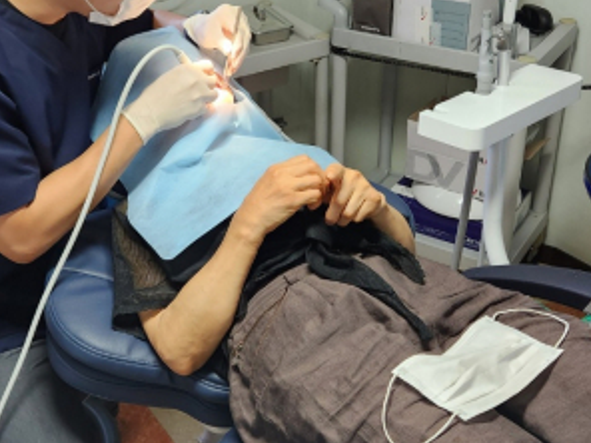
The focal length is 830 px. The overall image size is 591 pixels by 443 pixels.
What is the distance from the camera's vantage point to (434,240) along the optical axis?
2223 mm

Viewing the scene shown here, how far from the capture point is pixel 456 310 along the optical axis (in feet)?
3.60

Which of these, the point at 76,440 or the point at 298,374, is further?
the point at 76,440

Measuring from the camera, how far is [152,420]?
2001mm

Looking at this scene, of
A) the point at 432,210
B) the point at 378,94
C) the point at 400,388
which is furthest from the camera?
the point at 378,94

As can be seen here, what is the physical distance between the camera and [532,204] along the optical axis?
242cm

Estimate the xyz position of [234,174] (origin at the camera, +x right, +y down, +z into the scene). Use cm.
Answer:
(-9, -7, 118)

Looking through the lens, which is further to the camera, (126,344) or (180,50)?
(180,50)

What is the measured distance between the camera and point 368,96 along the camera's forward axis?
2.69 m

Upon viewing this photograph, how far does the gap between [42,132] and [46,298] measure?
0.78 feet

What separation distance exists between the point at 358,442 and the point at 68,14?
763 mm

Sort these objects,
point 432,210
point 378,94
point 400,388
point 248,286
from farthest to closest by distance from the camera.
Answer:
1. point 378,94
2. point 432,210
3. point 248,286
4. point 400,388

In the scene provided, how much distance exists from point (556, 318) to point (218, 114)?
0.55m

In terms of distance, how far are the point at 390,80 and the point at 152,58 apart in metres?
1.40

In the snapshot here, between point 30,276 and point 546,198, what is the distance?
1585 millimetres

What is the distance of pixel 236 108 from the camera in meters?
1.29

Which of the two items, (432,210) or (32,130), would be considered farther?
(432,210)

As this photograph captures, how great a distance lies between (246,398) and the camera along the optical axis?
101 cm

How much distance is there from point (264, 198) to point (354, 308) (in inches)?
7.2

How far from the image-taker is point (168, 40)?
133 centimetres

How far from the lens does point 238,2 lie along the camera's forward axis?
2491mm

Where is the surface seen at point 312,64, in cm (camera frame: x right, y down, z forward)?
(5, -49, 257)

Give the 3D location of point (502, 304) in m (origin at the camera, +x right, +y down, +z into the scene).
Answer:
(0.27, 0.11, 1.11)
